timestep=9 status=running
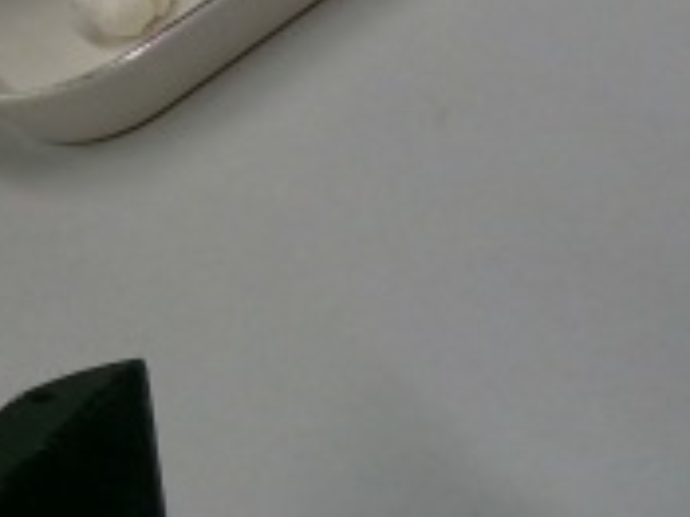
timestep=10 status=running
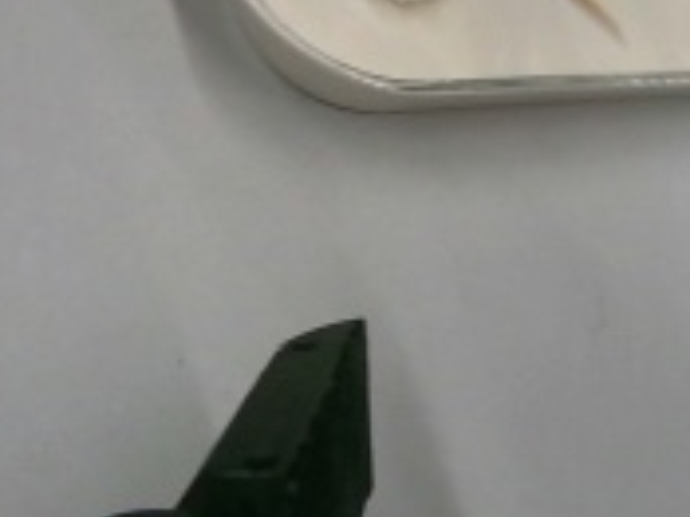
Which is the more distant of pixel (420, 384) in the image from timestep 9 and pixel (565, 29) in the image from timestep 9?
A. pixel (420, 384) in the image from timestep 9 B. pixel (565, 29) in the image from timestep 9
B
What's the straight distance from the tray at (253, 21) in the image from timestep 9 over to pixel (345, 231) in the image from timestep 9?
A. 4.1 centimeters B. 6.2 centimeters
B
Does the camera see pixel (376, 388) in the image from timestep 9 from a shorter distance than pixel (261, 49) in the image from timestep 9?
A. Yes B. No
A
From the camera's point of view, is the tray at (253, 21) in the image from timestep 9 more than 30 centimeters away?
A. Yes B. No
B
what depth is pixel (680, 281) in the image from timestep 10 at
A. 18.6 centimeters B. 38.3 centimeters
A
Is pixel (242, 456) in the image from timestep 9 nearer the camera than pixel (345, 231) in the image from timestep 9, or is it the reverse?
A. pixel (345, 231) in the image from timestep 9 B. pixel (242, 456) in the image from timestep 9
B
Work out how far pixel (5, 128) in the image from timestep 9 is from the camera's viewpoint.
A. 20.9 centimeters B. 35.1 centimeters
A
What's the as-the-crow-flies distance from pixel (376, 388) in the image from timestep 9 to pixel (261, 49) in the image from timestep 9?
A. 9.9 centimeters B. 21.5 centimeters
A
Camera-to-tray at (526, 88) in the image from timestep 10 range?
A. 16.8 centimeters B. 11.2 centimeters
A
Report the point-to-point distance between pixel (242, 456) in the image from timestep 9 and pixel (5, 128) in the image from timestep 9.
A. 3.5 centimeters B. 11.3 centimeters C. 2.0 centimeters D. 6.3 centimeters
B
